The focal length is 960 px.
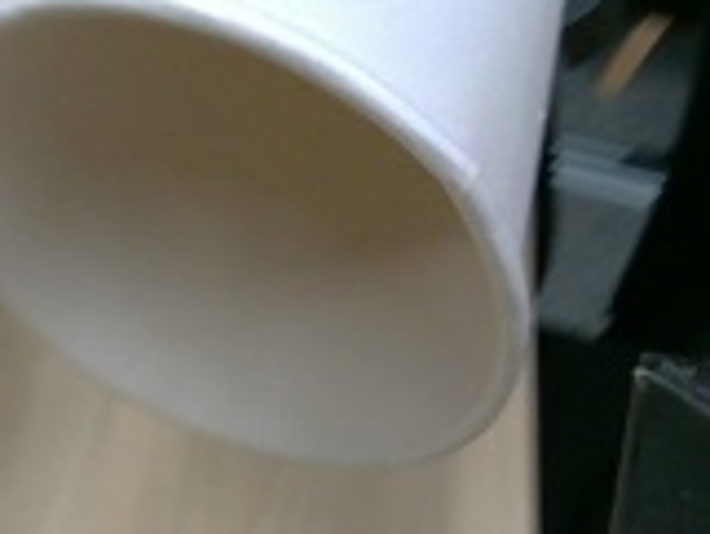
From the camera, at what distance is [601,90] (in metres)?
1.605

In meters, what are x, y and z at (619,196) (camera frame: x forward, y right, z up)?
(1.397, 0.345, 0.091)

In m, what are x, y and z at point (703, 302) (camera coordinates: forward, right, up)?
(0.511, 0.166, -0.019)

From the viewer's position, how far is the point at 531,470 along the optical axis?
0.839 ft

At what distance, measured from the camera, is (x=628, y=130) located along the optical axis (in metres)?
1.557

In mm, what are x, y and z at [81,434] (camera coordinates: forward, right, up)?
(218, -65, -40)

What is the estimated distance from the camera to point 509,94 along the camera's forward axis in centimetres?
10.8

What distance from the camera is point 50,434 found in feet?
0.706

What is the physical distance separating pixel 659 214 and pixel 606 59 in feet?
3.937

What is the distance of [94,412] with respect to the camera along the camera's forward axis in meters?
0.223

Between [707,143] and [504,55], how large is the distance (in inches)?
15.08

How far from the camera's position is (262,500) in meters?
0.223

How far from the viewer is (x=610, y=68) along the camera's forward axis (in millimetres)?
1631

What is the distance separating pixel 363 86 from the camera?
91mm
